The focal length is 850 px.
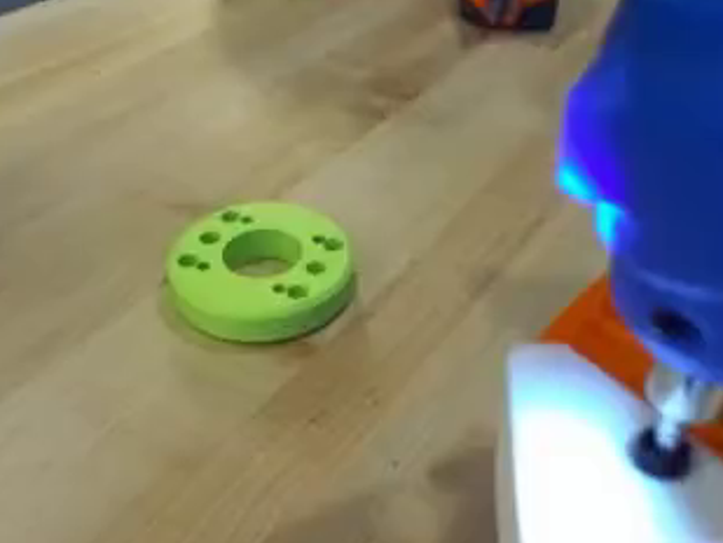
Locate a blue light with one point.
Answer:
[581, 195]

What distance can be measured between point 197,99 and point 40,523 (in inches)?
12.78

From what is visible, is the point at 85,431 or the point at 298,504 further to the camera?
the point at 85,431

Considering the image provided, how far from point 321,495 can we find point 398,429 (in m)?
0.045

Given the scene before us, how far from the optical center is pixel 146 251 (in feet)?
1.499

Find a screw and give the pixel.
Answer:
[663,452]

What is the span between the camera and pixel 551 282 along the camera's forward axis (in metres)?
0.438

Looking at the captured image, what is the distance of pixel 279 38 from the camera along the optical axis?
26.03 inches

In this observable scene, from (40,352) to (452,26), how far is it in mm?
429

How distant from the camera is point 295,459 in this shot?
352 mm

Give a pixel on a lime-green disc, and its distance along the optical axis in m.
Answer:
[260,267], 0.442 m

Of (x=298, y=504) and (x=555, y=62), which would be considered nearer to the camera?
(x=298, y=504)

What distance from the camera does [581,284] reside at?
0.438 metres

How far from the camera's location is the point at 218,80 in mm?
604

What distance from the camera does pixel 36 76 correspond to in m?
0.603

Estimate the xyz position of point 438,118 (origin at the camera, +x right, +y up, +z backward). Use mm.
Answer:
(53, 103, -570)

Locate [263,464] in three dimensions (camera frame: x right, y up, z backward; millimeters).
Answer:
(-38, -77, -351)

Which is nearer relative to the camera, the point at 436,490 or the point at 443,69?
the point at 436,490

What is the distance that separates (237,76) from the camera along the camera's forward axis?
0.611 meters

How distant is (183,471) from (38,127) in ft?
0.959
